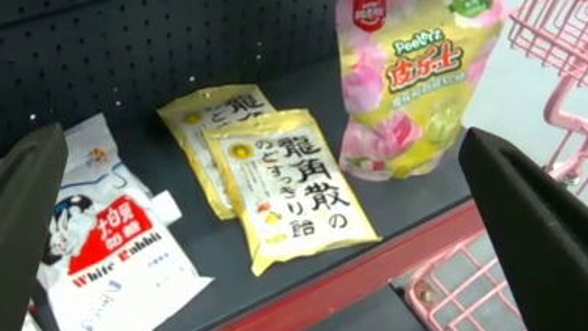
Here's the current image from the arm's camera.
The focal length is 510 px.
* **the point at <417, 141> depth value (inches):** 22
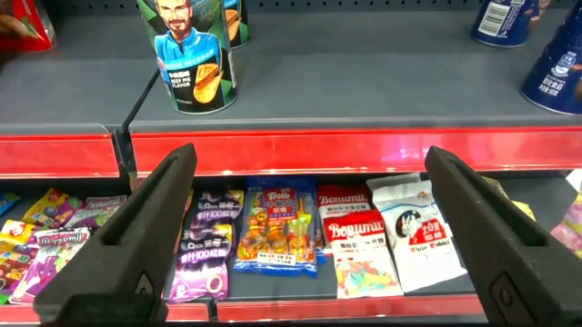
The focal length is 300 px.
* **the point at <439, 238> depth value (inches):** 24
